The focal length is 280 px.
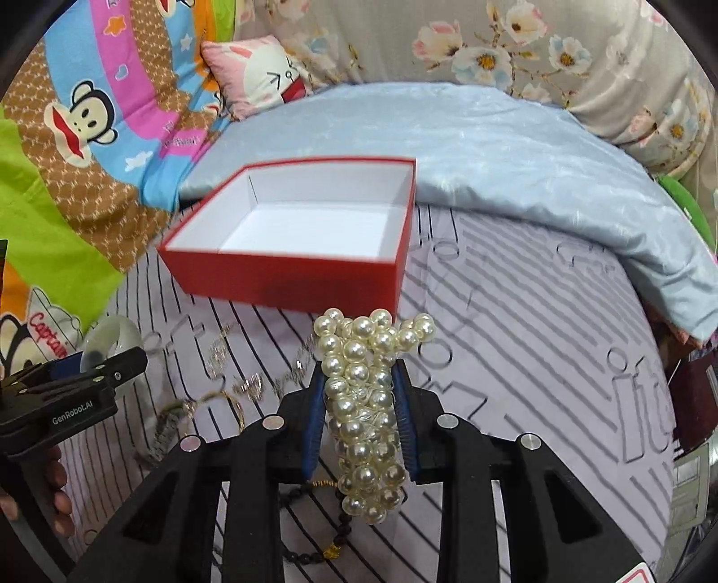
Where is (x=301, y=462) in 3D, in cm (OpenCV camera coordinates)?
(-1.6, 4.3, 6.4)

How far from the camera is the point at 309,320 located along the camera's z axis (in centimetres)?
22.4

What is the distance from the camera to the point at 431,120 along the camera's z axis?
0.50 m

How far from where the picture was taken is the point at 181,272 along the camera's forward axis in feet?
0.76

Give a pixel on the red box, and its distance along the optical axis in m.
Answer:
(287, 274), 0.196 m

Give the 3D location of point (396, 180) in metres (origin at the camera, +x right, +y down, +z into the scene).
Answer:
(0.042, -0.142, 0.302)

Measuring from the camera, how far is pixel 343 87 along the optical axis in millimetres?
800

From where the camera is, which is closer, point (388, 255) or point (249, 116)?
point (388, 255)

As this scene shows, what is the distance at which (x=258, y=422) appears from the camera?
77 millimetres

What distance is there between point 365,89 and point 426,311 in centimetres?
93.7

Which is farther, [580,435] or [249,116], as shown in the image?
[249,116]

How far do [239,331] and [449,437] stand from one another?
7.94 inches

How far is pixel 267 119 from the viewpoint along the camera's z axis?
0.61m

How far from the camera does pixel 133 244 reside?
0.38 metres

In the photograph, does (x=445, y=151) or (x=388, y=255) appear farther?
(x=445, y=151)

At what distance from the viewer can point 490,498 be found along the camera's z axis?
1.84 inches

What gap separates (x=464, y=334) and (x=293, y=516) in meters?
0.18

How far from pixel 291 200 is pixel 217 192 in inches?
4.10
